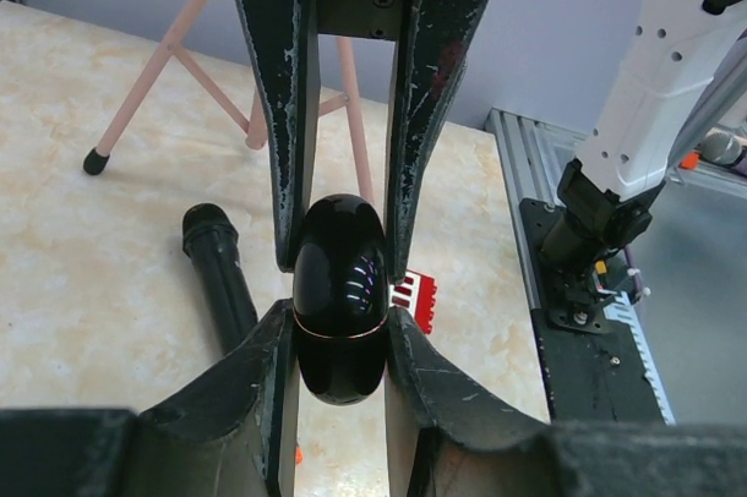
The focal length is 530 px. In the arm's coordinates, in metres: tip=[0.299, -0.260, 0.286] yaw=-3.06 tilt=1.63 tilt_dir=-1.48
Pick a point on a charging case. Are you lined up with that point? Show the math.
Charging case: at (339, 298)
Going straight down, the gripper lands at: (340, 319)
Error right in the picture ≈ -0.006 m
Error up in the picture ≈ -0.017 m, after correcting for the viewing angle (in raw pixels, the point is above the landing spot)
Picture right, in the arm's axes = (cos(yaw), sin(yaw)) = (cos(-3.06), sin(-3.06)) = (-0.997, -0.082)
Picture up, in the arm's axes = (-sin(yaw), cos(yaw)) = (0.082, -0.997)
Move = error right × picture right + error up × picture up = -0.006 × (-0.997, -0.082) + (-0.017) × (0.082, -0.997) = (0.005, 0.017) m
New position = tip + move = (0.299, -0.260) + (0.005, 0.017) = (0.304, -0.243) m
Distance to move = √(0.005² + 0.017²) = 0.018 m
Lined up (within 0.02 m)? 0.018 < 0.02, so yes
